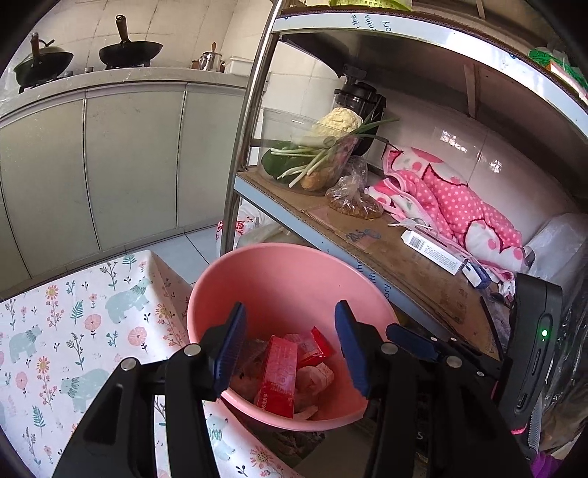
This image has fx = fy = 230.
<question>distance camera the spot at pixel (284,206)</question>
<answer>About 41.3 cm from the camera.</answer>
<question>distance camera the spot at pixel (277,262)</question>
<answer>About 29.3 cm from the camera.</answer>
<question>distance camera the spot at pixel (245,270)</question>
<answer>About 26.8 cm from the camera.</answer>
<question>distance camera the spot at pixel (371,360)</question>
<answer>About 7.3 cm from the camera.</answer>
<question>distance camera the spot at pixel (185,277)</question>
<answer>About 85.0 cm from the camera.</answer>
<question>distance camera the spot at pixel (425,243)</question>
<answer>About 36.5 cm from the camera.</answer>
